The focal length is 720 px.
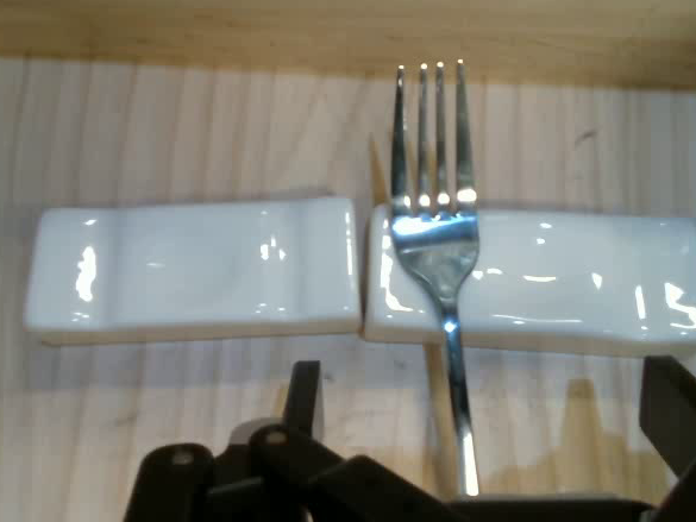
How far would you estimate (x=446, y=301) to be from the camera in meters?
0.219

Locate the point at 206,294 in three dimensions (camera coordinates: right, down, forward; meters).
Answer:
(-0.044, 0.010, 0.225)

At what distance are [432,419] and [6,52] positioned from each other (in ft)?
0.661

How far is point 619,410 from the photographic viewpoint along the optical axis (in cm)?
23.1

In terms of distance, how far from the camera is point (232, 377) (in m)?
0.238

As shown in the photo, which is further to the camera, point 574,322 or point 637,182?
point 637,182

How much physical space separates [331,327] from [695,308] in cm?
11.1

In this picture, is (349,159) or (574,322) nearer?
(574,322)

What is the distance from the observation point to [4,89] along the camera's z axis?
0.264 m

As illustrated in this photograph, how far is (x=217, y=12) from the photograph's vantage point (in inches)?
9.05

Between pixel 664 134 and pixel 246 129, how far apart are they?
0.146m

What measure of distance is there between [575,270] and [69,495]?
174 mm

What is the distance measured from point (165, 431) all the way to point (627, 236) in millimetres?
159

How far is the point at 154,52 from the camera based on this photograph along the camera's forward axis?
0.257 meters

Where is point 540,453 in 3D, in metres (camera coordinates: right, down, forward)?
(0.061, 0.061, 0.229)

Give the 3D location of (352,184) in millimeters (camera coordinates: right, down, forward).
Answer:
(2, -27, 251)

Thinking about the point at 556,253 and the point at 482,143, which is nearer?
the point at 556,253

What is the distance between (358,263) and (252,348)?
4.6cm

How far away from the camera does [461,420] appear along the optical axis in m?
0.217

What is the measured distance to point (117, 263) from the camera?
228 mm

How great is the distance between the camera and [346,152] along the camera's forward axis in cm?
25.4
